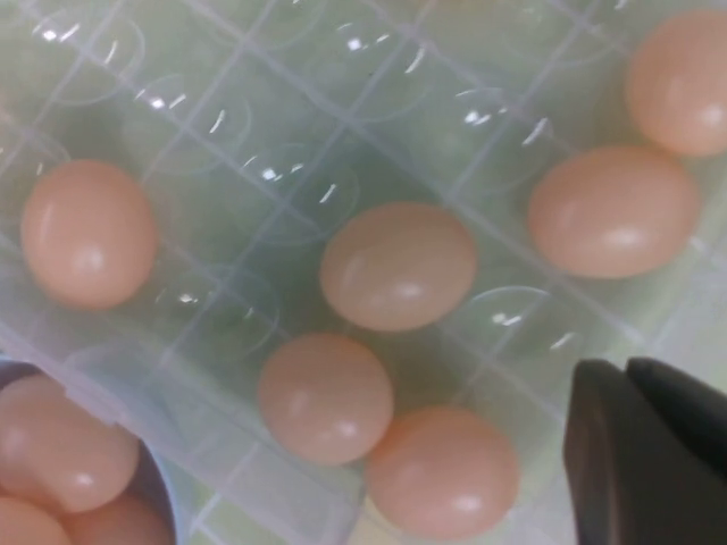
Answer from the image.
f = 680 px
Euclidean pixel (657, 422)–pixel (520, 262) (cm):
17.0
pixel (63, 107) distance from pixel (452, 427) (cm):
19.6
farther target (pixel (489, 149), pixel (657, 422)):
pixel (489, 149)
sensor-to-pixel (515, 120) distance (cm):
25.5
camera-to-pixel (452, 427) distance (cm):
23.2
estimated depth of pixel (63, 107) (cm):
27.7
